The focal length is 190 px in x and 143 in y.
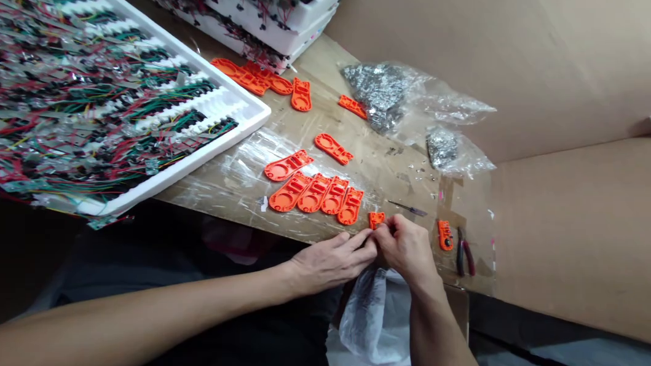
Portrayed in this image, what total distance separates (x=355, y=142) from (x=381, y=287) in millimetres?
533

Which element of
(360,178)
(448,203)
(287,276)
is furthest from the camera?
(448,203)

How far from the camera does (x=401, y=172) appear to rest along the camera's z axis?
0.469 metres

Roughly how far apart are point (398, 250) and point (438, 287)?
8.3 cm

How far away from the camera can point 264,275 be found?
0.878 feet

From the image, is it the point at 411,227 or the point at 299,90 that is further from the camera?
the point at 299,90

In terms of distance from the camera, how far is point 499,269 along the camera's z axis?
0.565 m

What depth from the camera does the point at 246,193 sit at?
0.279m

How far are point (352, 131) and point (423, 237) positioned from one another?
30.1cm

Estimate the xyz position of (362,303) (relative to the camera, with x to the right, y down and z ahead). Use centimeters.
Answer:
(10.4, 45.1, 55.1)

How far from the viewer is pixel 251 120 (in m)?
0.266

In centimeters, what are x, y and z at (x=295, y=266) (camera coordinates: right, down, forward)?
(-4.3, 16.0, 28.2)

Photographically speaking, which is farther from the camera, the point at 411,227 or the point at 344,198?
the point at 344,198

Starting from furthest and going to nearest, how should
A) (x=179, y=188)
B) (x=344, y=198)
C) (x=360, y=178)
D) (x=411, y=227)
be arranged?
(x=360, y=178) > (x=344, y=198) > (x=411, y=227) > (x=179, y=188)

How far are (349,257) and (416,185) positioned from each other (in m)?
0.305

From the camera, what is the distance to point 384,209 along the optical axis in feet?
1.343

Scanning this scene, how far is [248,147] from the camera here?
297mm

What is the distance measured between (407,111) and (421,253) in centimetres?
43.3

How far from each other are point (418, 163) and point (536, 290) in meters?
0.526

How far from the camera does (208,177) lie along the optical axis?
26.1cm

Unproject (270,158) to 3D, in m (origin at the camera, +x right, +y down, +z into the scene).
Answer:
(-0.088, -0.052, 0.310)

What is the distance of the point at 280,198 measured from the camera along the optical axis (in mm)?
297

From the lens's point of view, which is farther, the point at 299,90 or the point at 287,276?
the point at 299,90
